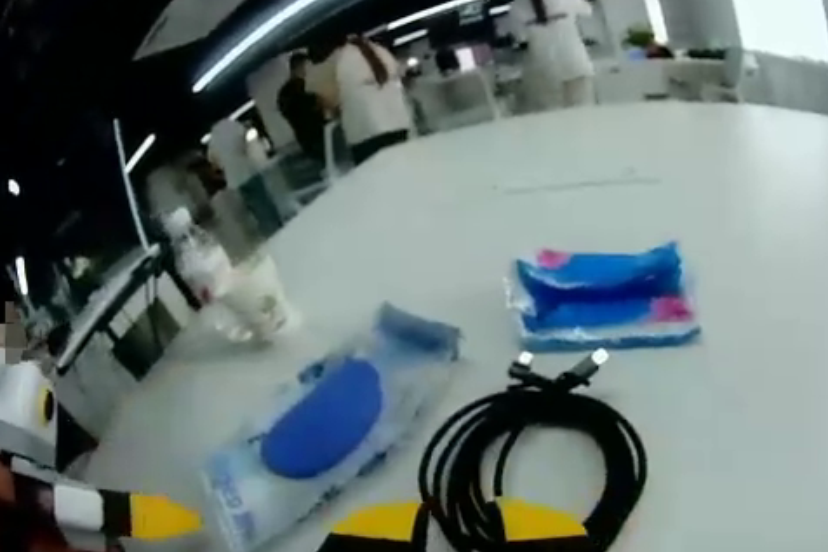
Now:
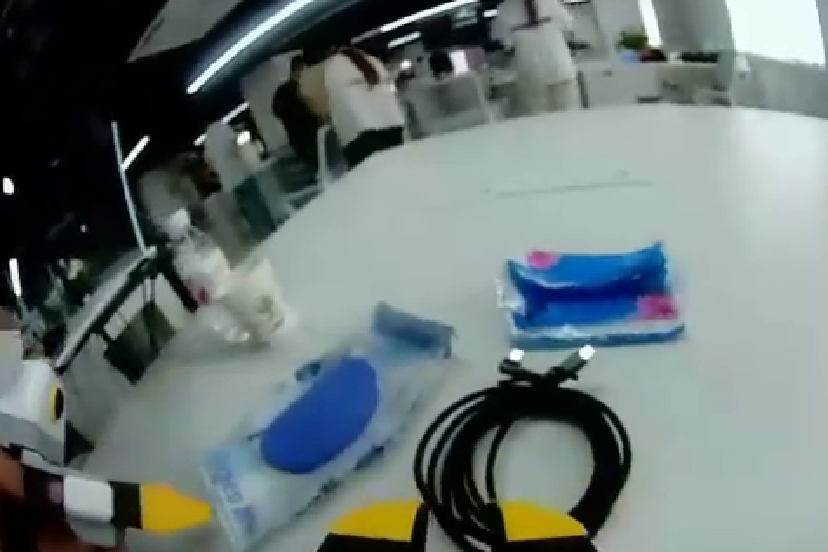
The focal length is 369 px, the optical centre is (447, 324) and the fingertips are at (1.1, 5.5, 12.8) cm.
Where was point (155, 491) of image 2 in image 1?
[146, 501]
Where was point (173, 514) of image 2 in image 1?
[164, 523]
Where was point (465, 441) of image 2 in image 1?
[472, 448]
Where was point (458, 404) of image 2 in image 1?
[465, 410]
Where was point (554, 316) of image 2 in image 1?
[564, 317]
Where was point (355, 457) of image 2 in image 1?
[357, 464]
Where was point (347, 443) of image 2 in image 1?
[349, 448]
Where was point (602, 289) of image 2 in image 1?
[615, 290]
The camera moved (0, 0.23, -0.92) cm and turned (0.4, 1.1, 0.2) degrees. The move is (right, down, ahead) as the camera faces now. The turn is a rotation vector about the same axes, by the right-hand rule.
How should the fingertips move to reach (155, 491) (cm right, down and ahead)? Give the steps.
Match in image 1: (146, 501)
Lens distortion: too large to triangulate
Estimated depth ~ 15.0 cm
Right of the camera ~ -17.3 cm
Down from the camera ~ 9.9 cm
From the fingertips = (right, down, depth) - fingertips = (-17.3, 9.9, 15.0) - (1.1, 5.5, 12.8) = (-18.4, 4.4, 2.2) cm
Between the fingers? no
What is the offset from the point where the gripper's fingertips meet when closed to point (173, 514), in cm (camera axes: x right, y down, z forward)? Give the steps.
Match in image 1: (164, 523)
Lens distortion: too large to triangulate
Estimated depth ~ 14.9 cm
Right of the camera ~ -16.0 cm
Down from the camera ~ 11.1 cm
From the fingertips = (right, down, depth) - fingertips = (-16.0, 11.1, 14.9) - (1.1, 5.5, 12.8) = (-17.1, 5.6, 2.1) cm
Between the fingers? no
